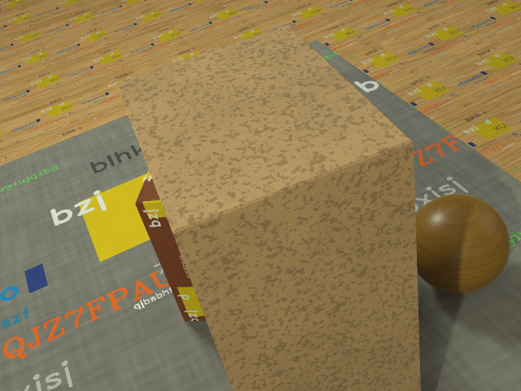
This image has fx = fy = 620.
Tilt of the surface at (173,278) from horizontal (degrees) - 90 deg
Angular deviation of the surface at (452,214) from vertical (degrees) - 79 deg
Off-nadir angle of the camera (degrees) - 51 deg
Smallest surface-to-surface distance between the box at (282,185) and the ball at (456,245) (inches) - 2 inches
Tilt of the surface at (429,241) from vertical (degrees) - 40 deg
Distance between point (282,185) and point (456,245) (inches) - 8 inches
